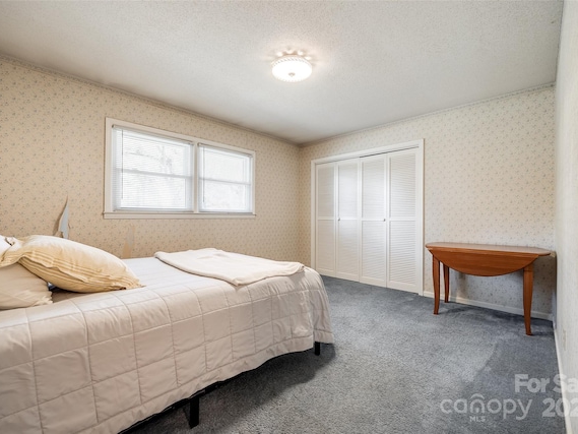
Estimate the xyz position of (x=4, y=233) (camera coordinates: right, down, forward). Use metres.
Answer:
(-2.49, 0.14, 2.42)

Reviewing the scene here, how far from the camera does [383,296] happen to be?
11.6 feet

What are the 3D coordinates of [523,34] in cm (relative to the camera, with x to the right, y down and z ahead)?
(177, -137, 198)

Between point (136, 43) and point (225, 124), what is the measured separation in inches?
71.6

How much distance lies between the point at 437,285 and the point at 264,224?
266 centimetres

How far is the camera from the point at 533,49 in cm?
216

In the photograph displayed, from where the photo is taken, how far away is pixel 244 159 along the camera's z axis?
4.30m

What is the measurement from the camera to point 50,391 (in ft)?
3.27

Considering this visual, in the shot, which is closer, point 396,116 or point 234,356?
point 234,356

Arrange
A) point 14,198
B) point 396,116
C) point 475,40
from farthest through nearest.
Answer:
1. point 396,116
2. point 14,198
3. point 475,40

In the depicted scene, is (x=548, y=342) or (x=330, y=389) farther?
(x=548, y=342)

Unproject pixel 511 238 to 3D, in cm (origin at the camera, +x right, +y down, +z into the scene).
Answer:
(247, 23, 292)

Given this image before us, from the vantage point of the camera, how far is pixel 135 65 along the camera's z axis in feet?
8.27

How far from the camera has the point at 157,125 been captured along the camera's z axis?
3327mm

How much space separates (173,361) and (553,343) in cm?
290

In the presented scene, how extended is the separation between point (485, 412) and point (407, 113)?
3253 millimetres

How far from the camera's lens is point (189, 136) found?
3604 mm

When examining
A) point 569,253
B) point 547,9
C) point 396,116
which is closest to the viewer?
point 569,253

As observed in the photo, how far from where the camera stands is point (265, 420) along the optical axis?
1.39m

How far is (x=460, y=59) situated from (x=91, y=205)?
3.81m

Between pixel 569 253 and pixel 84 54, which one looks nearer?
pixel 569 253

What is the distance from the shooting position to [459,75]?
2.58 meters

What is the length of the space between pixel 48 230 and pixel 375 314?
3.37m
